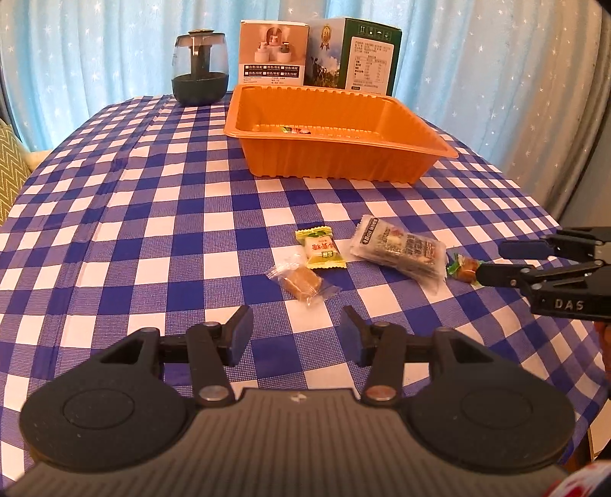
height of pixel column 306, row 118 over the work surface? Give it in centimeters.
Around 1.9 cm.

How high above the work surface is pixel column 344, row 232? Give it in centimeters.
Around 0.0 cm.

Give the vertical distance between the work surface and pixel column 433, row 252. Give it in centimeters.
Around 2.0 cm.

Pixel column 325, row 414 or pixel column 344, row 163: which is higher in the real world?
Pixel column 325, row 414.

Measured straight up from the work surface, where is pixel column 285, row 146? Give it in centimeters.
Around 4.5 cm.

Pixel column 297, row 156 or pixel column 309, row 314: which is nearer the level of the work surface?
Pixel column 309, row 314.

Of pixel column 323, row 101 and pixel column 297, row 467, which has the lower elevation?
Pixel column 323, row 101.

